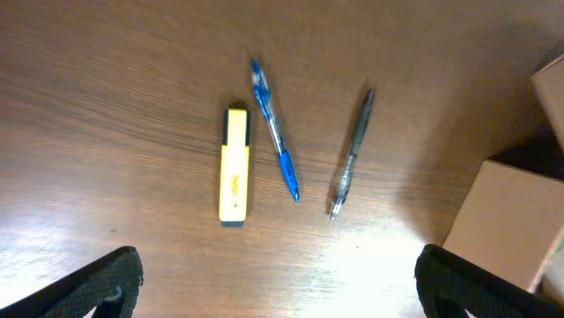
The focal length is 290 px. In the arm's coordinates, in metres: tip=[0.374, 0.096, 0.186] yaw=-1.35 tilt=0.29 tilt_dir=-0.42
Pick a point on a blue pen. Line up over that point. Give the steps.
Blue pen: at (259, 79)
Going straight down, the gripper lands at: (248, 153)
Gap right in the picture ≈ 0.011 m
Gap up in the picture ≈ 0.066 m
Picture right, in the arm's axes = (cos(yaw), sin(yaw)) = (cos(-1.35), sin(-1.35)) = (0.219, -0.976)
Picture up, in the arm's axes = (-sin(yaw), cos(yaw)) = (0.976, 0.219)
Move = gap right · picture right + gap up · picture up = 0.011 · (0.219, -0.976) + 0.066 · (0.976, 0.219) = (0.067, 0.004) m
Target = tip + move = (0.374, 0.096) + (0.067, 0.004) = (0.441, 0.100) m
Length of the move = √(0.067² + 0.004²) = 0.067 m
Lined up already (within 0.02 m)? 0.067 ≥ 0.02, so no
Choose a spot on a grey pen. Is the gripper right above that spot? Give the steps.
Grey pen: at (361, 126)
Going straight down, the gripper lands at: (248, 153)
Gap right in the picture ≈ 0.118 m
Gap up in the picture ≈ 0.022 m
Picture right, in the arm's axes = (cos(yaw), sin(yaw)) = (cos(-1.35), sin(-1.35)) = (0.219, -0.976)
Picture up, in the arm's axes = (-sin(yaw), cos(yaw)) = (0.976, 0.219)
Move = gap right · picture right + gap up · picture up = 0.118 · (0.219, -0.976) + 0.022 · (0.976, 0.219) = (0.047, -0.110) m
Target = tip + move = (0.374, 0.096) + (0.047, -0.110) = (0.421, -0.014) m
Length of the move = √(0.047² + (-0.110)²) = 0.120 m
Lined up (within 0.02 m)? 0.120 ≥ 0.02, so no
